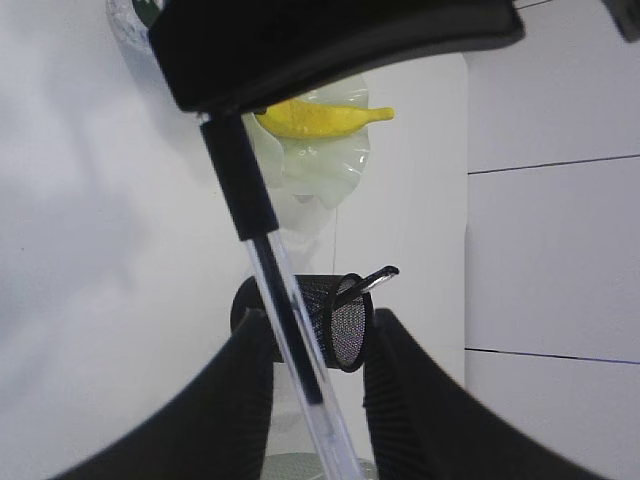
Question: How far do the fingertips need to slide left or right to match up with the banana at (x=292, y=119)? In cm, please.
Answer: 1.7 cm left

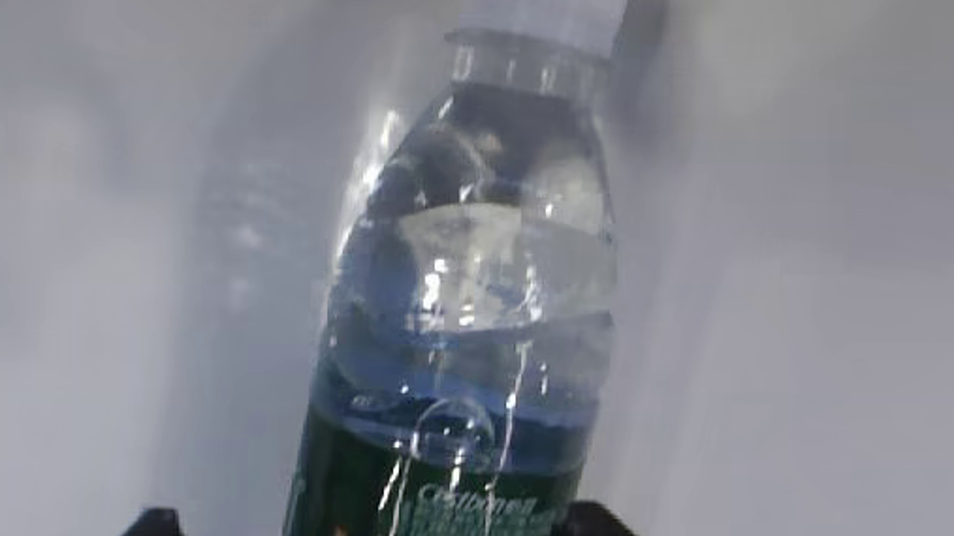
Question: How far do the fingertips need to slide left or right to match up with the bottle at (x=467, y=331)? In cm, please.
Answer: 2.0 cm right

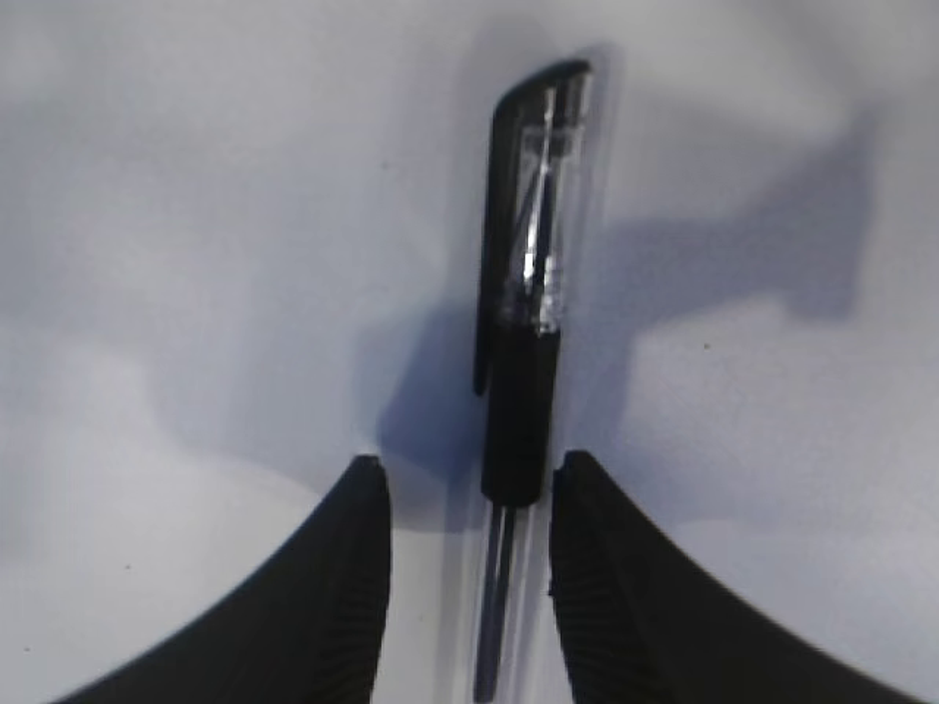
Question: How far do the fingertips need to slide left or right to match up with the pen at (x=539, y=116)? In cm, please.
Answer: 1.0 cm right

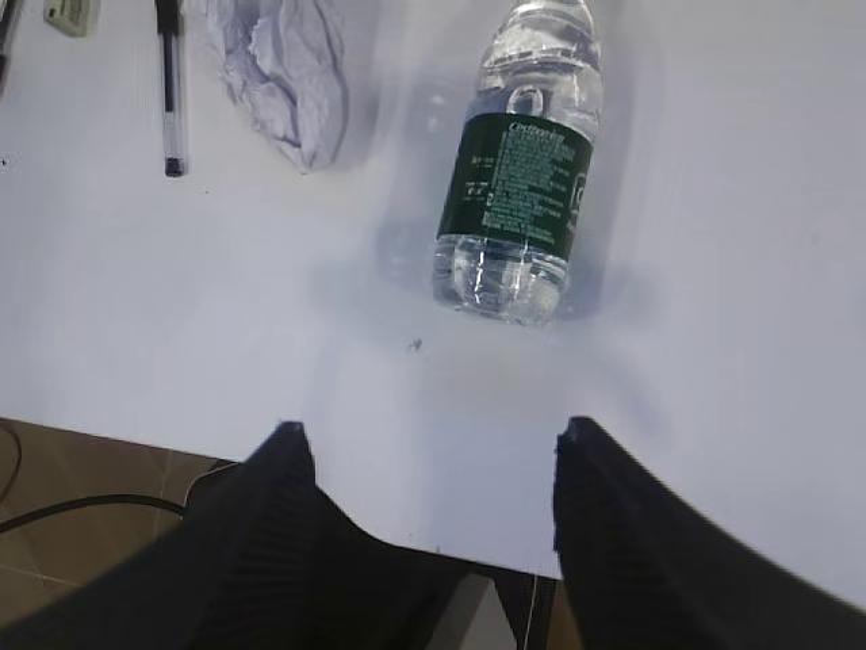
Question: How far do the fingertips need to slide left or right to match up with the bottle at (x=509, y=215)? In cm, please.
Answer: 3.6 cm right

